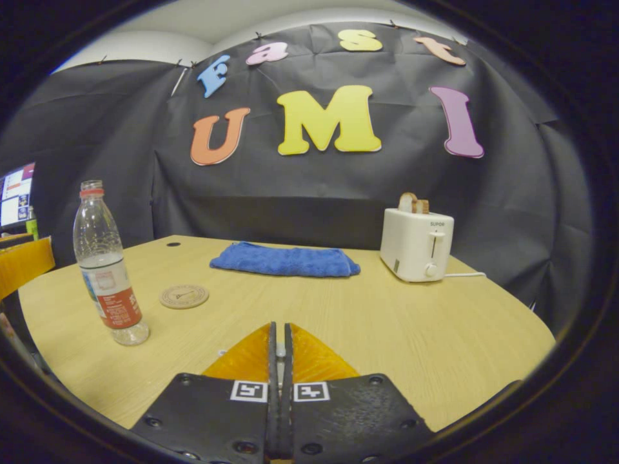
Depth of the spot at pixel 358,339 from the viewer? Give it in mm. No need to be exact.
About 226 mm

I need to know: is the spot at pixel 361,267 nearer the camera than the spot at pixel 247,165 is?
Yes

Tell me the distance from the viewpoint to the folded blue towel. Give it in mm. No need to be exact. If it isn't there, say 'skip'.
About 494 mm

At which pixel can you see a white toaster, and how far away, in mm? If it isn't there, say 'skip'.
416,245, 384 mm

Do you see a round coaster anywhere?
Yes

